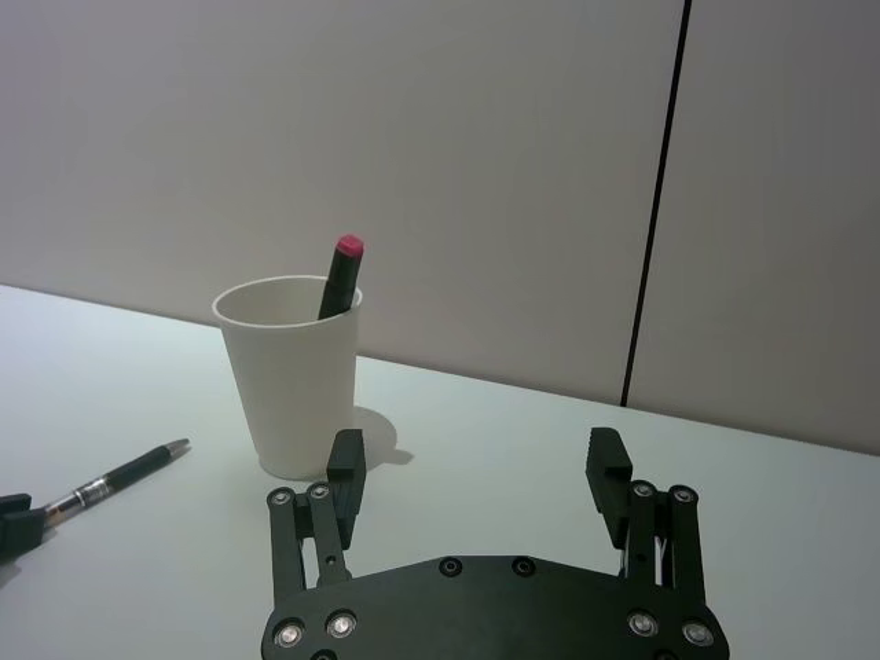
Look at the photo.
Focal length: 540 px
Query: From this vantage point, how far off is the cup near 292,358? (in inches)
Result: roughly 11.6 in
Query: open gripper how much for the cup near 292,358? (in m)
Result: roughly 0.068 m
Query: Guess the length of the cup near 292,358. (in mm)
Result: roughly 129 mm
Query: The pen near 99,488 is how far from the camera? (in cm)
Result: roughly 32.4 cm
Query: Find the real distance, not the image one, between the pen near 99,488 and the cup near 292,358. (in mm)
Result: roughly 152 mm
